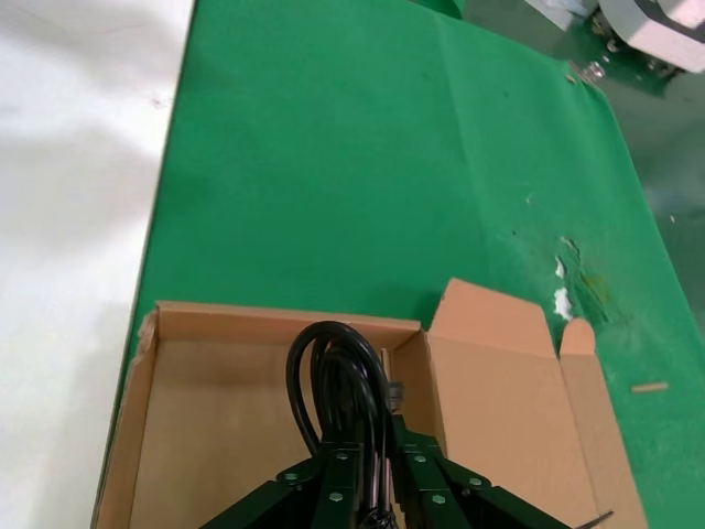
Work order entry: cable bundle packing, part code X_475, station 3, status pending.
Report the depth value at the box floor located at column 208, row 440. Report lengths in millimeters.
267 millimeters

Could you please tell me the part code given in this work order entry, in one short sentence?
The part code is X_475.

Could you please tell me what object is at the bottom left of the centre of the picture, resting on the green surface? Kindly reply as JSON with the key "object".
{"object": "open cardboard box"}

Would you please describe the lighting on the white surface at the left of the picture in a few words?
Bright, with soft shadows

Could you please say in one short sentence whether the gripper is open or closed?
The gripper appears to be closed, holding a bundle of black cable.

